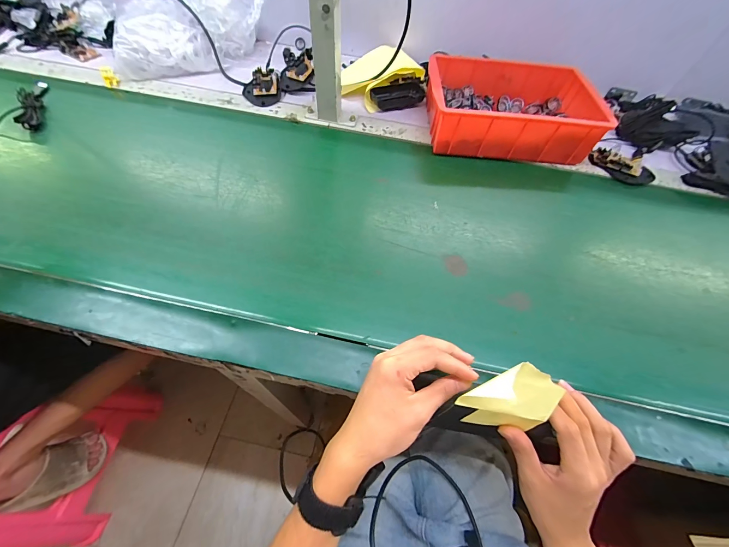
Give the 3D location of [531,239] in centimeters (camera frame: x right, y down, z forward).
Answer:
(25.7, -5.3, 47.2)

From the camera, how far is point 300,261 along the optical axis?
1.343 feet

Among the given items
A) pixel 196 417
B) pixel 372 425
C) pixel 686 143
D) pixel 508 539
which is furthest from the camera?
pixel 196 417

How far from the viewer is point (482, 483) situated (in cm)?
39.4

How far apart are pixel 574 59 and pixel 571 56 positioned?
0.046 feet

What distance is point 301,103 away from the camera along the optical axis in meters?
0.60

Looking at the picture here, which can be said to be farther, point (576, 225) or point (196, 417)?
point (196, 417)

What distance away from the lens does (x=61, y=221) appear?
42.5 cm

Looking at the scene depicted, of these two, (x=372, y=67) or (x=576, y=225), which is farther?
(x=372, y=67)

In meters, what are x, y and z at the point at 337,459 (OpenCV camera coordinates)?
(-0.024, 0.164, 0.270)

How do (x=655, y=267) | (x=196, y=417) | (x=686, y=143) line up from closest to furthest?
(x=655, y=267), (x=686, y=143), (x=196, y=417)

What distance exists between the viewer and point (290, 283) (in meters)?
0.39

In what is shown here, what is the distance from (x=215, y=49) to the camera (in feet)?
2.09

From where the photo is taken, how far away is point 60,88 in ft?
1.91

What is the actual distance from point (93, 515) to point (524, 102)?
4.702 ft

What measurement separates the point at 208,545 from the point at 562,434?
0.99 m

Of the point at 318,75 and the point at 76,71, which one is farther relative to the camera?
the point at 76,71

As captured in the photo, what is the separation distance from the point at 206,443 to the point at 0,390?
0.55 metres

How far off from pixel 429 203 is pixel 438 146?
0.417 ft

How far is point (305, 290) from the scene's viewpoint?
1.273 feet

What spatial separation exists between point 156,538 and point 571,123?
1352mm

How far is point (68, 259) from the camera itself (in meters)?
0.39

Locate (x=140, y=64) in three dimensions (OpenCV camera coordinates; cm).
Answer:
(-43.3, -40.3, 59.1)
